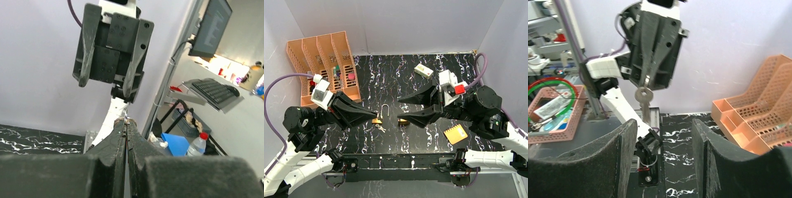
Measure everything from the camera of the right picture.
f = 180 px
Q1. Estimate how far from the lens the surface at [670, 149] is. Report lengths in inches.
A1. About 28.5 in from the camera.

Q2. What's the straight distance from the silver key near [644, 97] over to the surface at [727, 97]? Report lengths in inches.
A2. I'd say 30.8 in.

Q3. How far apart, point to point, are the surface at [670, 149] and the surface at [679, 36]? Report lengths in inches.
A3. Roughly 21.4 in in a straight line.

